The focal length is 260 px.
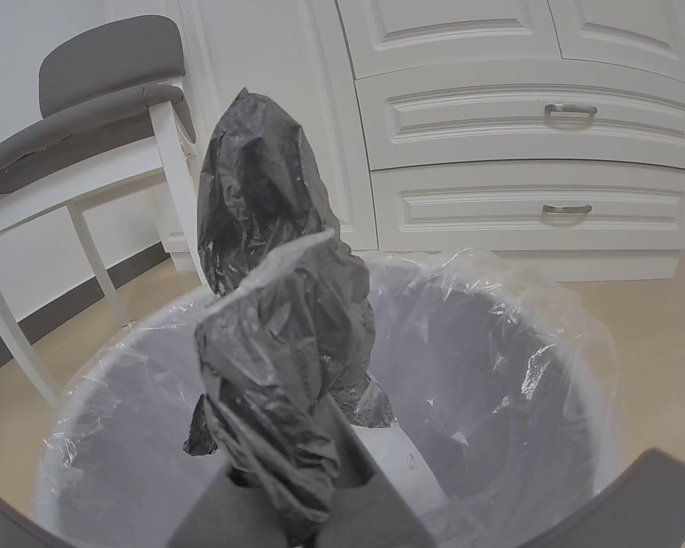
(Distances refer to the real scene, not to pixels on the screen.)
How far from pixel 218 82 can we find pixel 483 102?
582 mm

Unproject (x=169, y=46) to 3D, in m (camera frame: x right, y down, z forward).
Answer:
(-0.377, -0.529, 0.369)

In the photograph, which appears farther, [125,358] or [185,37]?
[185,37]

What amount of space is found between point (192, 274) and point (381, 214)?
2.308 feet

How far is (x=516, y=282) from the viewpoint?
1.752 feet

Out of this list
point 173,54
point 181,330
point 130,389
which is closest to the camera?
point 130,389

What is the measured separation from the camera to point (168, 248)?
0.820 metres

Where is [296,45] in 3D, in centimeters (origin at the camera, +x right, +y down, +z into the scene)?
(-7.4, -46.7, 40.3)

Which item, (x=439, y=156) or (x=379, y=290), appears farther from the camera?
(x=439, y=156)

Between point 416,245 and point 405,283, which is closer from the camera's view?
point 405,283

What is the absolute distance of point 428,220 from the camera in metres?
0.527

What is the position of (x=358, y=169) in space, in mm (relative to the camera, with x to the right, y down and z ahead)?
(37, -216, 513)

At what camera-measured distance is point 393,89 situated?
413 mm

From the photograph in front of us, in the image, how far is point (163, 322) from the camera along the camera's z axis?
138 mm

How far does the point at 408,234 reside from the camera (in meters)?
0.555

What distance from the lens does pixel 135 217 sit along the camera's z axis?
2.815ft

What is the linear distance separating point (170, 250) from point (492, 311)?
1.004m

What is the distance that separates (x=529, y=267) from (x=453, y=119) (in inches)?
13.53

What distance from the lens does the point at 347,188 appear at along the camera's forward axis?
0.539 meters

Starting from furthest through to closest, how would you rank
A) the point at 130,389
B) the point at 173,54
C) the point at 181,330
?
the point at 173,54, the point at 181,330, the point at 130,389

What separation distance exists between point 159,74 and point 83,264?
76.0 cm

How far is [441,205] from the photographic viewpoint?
504 mm
